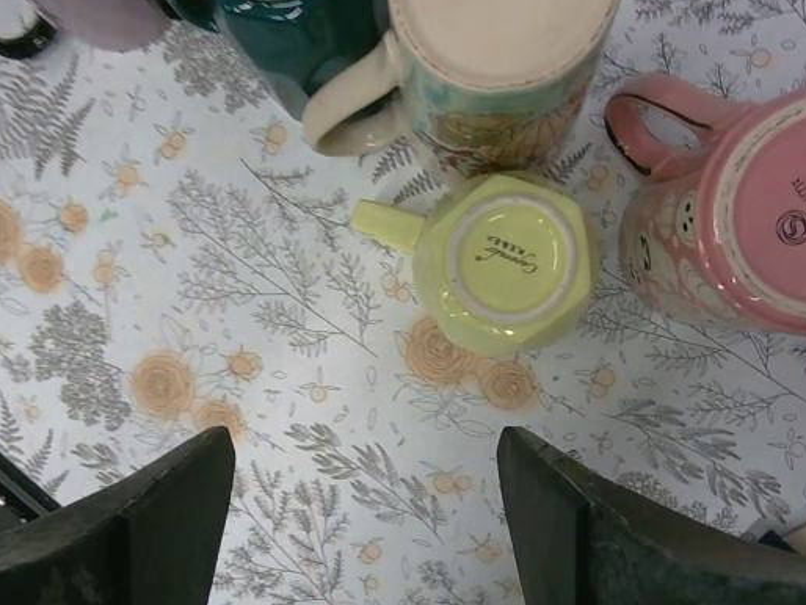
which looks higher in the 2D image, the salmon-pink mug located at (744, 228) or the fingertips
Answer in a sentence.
The salmon-pink mug located at (744, 228) is higher in the 2D image.
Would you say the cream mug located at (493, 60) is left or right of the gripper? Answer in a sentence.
To center on the cream mug located at (493, 60), the arm must translate right.
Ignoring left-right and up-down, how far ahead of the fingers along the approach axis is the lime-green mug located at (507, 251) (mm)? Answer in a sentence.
Depth-wise, along the approach, the lime-green mug located at (507, 251) lies in front of the fingers by 99 mm.
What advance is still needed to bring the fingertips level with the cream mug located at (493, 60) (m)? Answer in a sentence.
In the pointing direction, the distance still to close between the jaws and the cream mug located at (493, 60) is 0.120 m.
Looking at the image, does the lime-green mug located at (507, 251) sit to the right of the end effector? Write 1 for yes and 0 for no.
1
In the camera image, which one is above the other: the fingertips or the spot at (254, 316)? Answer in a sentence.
The spot at (254, 316) appears above the fingertips in the camera image.
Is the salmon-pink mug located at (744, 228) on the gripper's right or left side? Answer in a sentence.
Horizontally, the salmon-pink mug located at (744, 228) is offset from the gripper to the right.
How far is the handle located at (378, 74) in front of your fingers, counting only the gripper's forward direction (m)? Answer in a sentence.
Moving straight along its axis, the tool tip reaches the level of the handle located at (378, 74) after 0.165 m.
